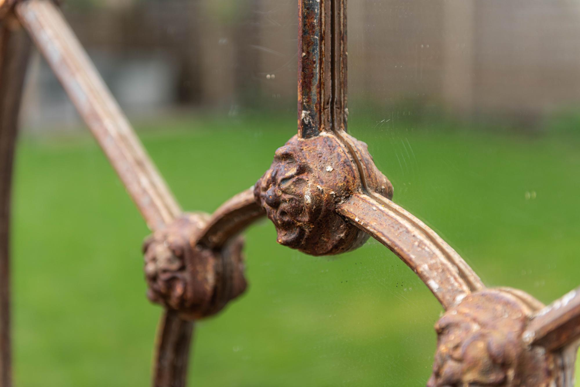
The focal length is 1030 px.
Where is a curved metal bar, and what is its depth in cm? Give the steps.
Location: (414, 247)
Edge pixels: (351, 197), (470, 292)
Apparent span = √((470 − 351)² + (292 − 197)²) = 152 px
Physical span ≈ 6.0 cm
Depth = focal length × physical span ÷ apparent span = 1030 × 6.0 ÷ 152 = 40.7 cm
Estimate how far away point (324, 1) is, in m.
0.43
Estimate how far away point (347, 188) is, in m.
0.42
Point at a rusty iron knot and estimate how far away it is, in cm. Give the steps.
Location: (316, 192)
Edge pixels: (295, 248), (343, 133)
Apparent span = √((343 − 295)² + (248 − 133)²) = 125 px
Physical span ≈ 5.2 cm
Depth = focal length × physical span ÷ apparent span = 1030 × 5.2 ÷ 125 = 42.8 cm
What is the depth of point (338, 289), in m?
0.49
